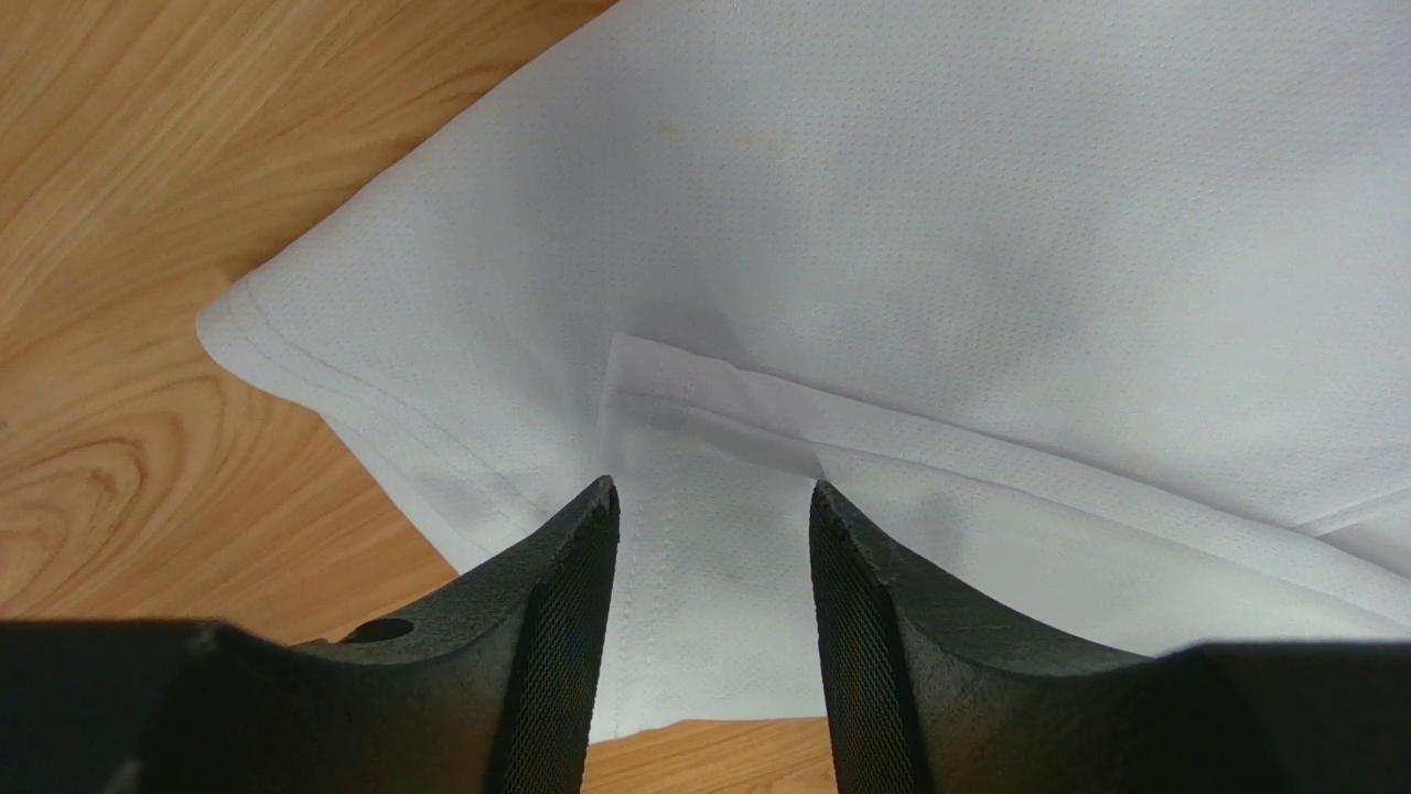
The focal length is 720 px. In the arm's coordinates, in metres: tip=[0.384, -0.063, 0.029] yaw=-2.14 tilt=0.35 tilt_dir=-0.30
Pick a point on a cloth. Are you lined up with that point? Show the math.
Cloth: at (957, 255)
Spot straight below the gripper: (719, 454)
Gap right in the image: about 0.045 m
Gap up in the image: about 0.049 m
Image right, in the arm's axes = (cos(yaw), sin(yaw)) = (cos(-2.14), sin(-2.14)) = (-0.539, -0.842)
Image up, in the arm's axes = (-sin(yaw), cos(yaw)) = (0.842, -0.539)
Move = gap right * image right + gap up * image up = 0.045 * (-0.539, -0.842) + 0.049 * (0.842, -0.539) = (0.017, -0.064) m
Goal = tip + move = (0.384, -0.063) + (0.017, -0.064) = (0.401, -0.127) m
Length of the move = sqrt(0.017^2 + (-0.064)^2) = 0.066 m
Lined up (within 0.02 m)? 0.066 >= 0.02, so no
